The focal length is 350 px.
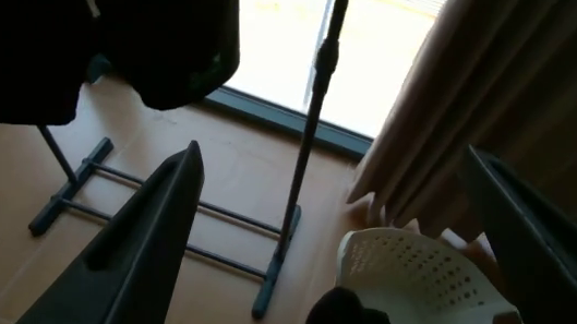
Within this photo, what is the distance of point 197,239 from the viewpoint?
1143 mm

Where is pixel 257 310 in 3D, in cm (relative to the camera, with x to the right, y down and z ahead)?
(-8.8, 43.2, 101.7)

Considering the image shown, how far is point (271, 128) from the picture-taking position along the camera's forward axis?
1425 millimetres

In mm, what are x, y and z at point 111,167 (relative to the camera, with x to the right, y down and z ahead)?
(-613, 20, 1256)

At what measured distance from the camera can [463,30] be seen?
2.333ft

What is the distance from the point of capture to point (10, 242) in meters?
1.066

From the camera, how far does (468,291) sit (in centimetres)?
88.9

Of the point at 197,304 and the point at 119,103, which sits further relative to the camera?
the point at 119,103

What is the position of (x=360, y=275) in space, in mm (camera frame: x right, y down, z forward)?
(220, 346, 1056)

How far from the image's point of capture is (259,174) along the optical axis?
4.268ft

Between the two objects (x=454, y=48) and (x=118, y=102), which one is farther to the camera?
(x=118, y=102)

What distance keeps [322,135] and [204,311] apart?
734mm

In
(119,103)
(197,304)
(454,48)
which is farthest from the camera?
(119,103)

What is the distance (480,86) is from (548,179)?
373mm

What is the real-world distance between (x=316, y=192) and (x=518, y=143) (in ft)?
2.158

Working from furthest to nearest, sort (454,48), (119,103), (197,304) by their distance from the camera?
(119,103)
(197,304)
(454,48)

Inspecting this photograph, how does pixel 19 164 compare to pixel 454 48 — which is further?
pixel 19 164

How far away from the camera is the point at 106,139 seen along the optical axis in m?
1.290

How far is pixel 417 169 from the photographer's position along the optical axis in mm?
1012

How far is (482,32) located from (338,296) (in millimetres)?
625

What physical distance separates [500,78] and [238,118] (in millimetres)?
951

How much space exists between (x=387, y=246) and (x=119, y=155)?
0.968 meters

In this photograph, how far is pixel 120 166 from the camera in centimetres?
126.2
